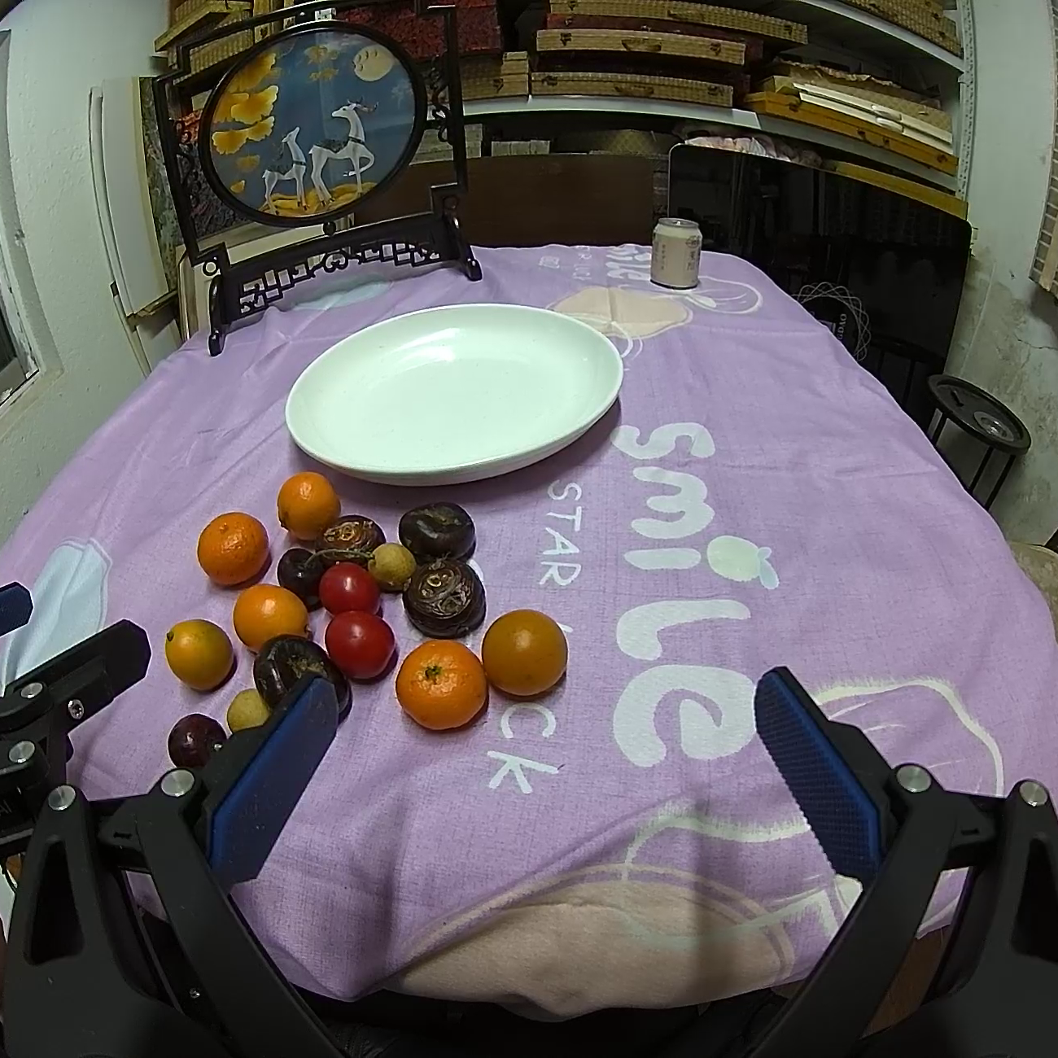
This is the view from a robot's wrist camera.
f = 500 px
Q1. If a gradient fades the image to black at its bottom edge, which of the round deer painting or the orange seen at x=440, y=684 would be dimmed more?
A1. The orange

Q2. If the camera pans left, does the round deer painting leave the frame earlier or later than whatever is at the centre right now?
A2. Later

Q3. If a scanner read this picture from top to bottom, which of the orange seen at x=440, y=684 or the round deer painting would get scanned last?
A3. The orange

